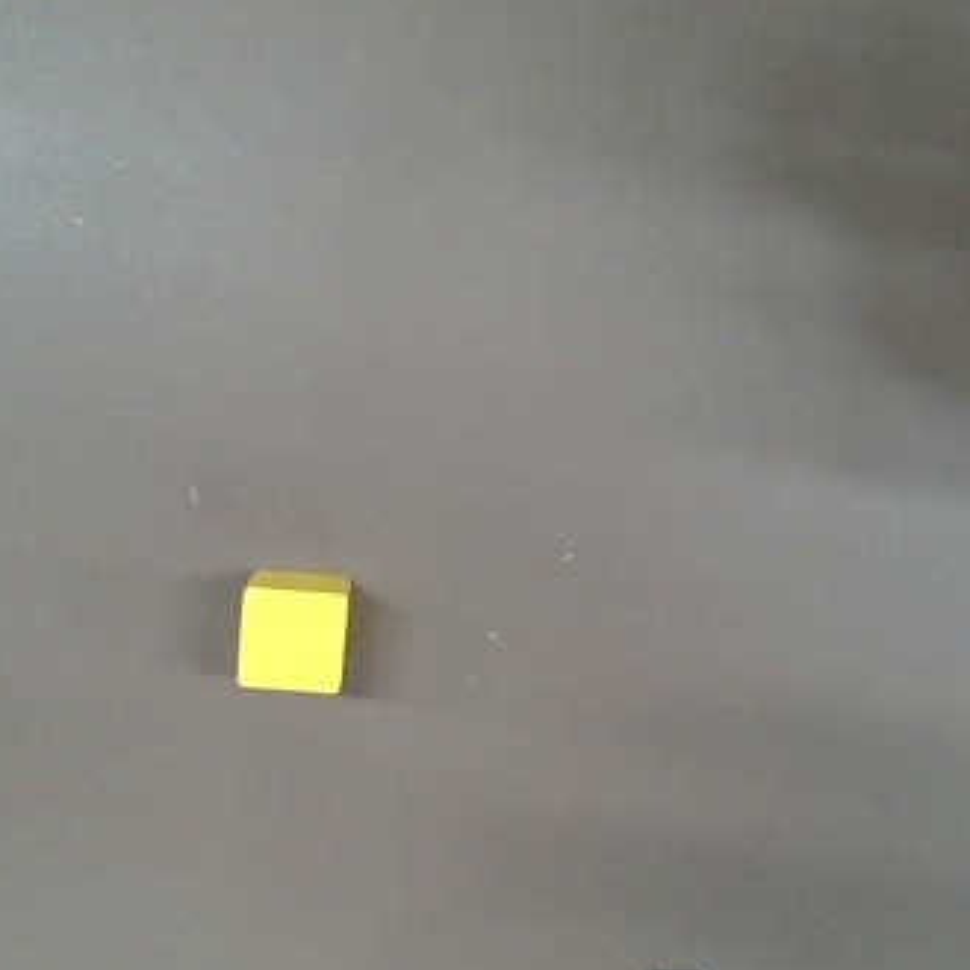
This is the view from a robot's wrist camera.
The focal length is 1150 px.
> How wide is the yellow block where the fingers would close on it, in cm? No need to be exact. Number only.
5
